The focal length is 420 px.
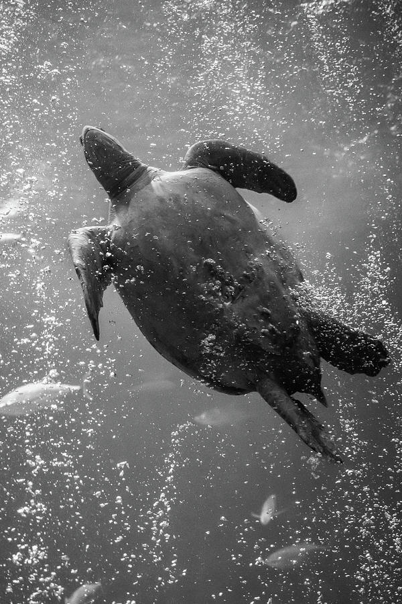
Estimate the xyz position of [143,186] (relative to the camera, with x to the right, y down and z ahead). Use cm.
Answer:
(-45, -90, 330)

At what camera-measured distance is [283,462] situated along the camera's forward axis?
17.2 metres

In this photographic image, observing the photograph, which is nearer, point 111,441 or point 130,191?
point 130,191

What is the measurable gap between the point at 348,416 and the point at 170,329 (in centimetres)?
1611

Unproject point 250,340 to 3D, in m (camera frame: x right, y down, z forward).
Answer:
(0.34, 0.27, 2.92)

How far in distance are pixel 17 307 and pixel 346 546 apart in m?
15.5

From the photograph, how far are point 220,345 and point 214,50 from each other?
275 inches

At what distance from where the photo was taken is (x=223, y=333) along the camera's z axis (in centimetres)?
293

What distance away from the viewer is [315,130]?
10656 mm

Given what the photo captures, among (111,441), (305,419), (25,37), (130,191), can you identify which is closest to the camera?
(305,419)

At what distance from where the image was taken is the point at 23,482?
17.2m

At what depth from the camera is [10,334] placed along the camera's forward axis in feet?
66.0

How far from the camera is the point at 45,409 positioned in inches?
683

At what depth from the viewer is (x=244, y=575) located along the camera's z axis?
1366 centimetres

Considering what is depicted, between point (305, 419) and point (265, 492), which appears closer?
point (305, 419)

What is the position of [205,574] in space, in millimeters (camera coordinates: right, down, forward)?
(145, 9052, 14117)

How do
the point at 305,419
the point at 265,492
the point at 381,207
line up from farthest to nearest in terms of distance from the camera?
1. the point at 265,492
2. the point at 381,207
3. the point at 305,419

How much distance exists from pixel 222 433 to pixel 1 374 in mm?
10583

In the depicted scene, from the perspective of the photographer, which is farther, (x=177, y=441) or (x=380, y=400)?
(x=177, y=441)

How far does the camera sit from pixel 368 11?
7.71 m

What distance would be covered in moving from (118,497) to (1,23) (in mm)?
18348

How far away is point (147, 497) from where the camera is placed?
754 inches

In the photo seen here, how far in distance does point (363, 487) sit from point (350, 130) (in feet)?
42.3
